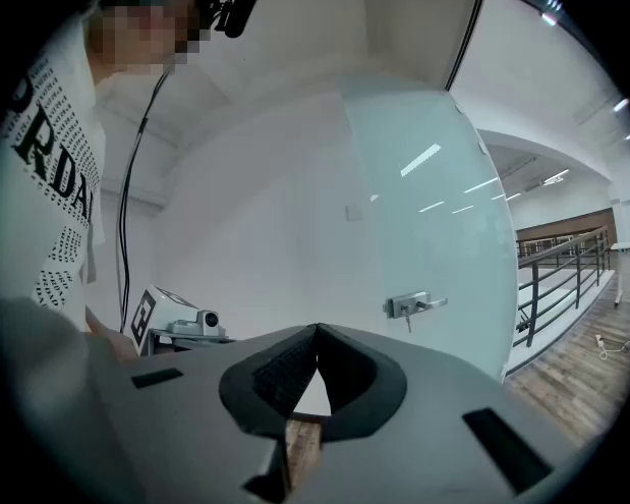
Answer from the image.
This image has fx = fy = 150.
the spot at pixel (x=365, y=200)/the spot at pixel (x=187, y=245) farther from lens: spot at pixel (x=187, y=245)
the spot at pixel (x=183, y=270)/the spot at pixel (x=315, y=111) farther from lens: spot at pixel (x=183, y=270)
the spot at pixel (x=444, y=185)/the spot at pixel (x=219, y=181) farther from lens: spot at pixel (x=219, y=181)
distance from camera to the spot at pixel (x=178, y=281) (inches): 45.7
distance between the spot at pixel (x=187, y=245) and the spot at pixel (x=178, y=281) (inches): 14.4
